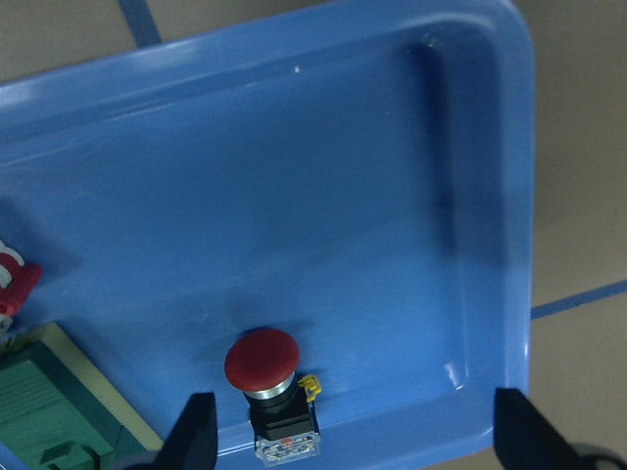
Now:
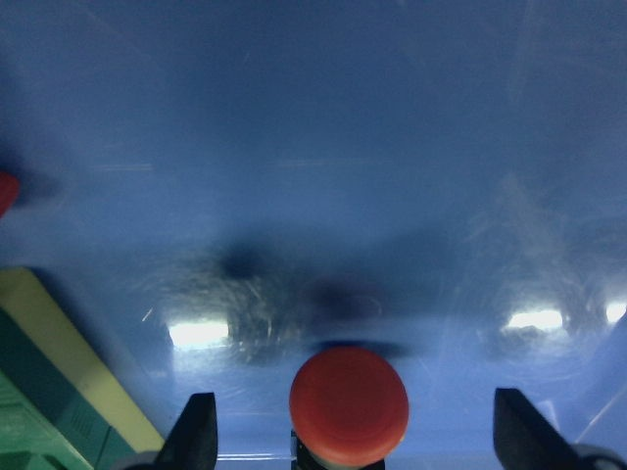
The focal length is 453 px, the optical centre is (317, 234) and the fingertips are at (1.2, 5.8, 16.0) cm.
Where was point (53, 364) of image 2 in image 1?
[77, 378]
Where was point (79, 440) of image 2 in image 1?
[102, 430]
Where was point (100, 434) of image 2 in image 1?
[115, 429]
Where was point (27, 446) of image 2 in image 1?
[69, 437]
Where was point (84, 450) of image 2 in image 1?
[108, 439]
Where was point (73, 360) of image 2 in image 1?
[89, 377]
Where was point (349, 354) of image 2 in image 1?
[257, 332]
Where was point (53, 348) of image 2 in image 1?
[75, 368]
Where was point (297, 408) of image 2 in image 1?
[228, 369]
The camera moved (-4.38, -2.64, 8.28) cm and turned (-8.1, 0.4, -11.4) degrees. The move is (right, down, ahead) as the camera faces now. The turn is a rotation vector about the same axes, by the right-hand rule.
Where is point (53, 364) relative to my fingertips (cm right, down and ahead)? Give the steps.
In image 1: (77, 378)
Lens distortion: small
Corrected for the turn = (77, 378) rotated by (8.1, -0.4, 11.4) degrees = (62, 262)
Shift in y = 262 - 364 = -102 px
Pixels from centre = 262 - 234 = 28 px
Depth = (focal length × move down - pixels from centre × move ahead) / shift = (453 × (-2.64) - 28 × 8.28) / (-102) = (-1195.92 - 231.84) / (-102) = -1427.76 / (-102) = 14.0 cm
Right of the camera = (x - centre x) × depth / focal length = (53 - 317) × 14.0 / 453 = -8.2 cm
Down from the camera = (y - centre y) × depth / focal length = (364 - 234) × 14.0 / 453 = 4.0 cm
From the fingertips = (right, down, depth) - fingertips = (-8.2, 4.0, 14.0) - (1.2, 5.8, 16.0) = (-9.4, -1.8, -2.0) cm
Would the fingertips close on that exact spot? no
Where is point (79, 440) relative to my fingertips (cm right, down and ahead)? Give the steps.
In image 1: (102, 430)
Lens distortion: small
Corrected for the turn = (102, 430) rotated by (8.1, -0.4, 11.4) degrees = (80, 315)
Shift in y = 315 - 440 = -125 px
Pixels from centre = 315 - 234 = 81 px
Depth = (focal length × move down - pixels from centre × move ahead) / shift = (453 × (-2.64) - 81 × 8.28) / (-125) = (-1195.92 - 670.68) / (-125) = -1866.6 / (-125) = 14.9 cm
Right of the camera = (x - centre x) × depth / focal length = (79 - 317) × 14.9 / 453 = -7.8 cm
Down from the camera = (y - centre y) × depth / focal length = (440 - 234) × 14.9 / 453 = 6.8 cm
From the fingertips = (right, down, depth) - fingertips = (-7.8, 6.8, 14.9) - (1.2, 5.8, 16.0) = (-9.0, 1.0, -1.1) cm
Would the fingertips close on that exact spot? no
